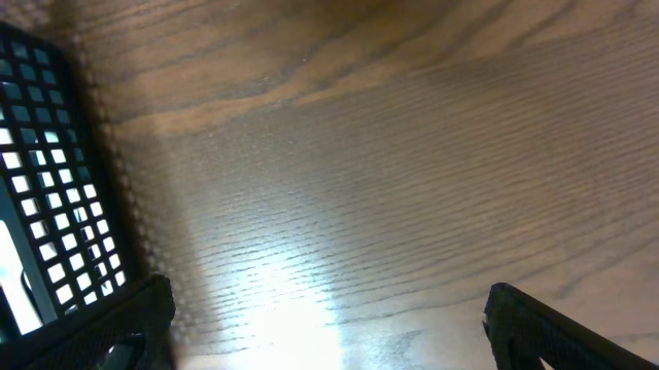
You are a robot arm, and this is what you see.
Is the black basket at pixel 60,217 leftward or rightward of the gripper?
left
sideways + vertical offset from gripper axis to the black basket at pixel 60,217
left by 14.9 cm, down by 2.3 cm
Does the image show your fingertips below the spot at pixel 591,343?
no
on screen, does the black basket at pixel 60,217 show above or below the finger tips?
above
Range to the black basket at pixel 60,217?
around 18.5 cm
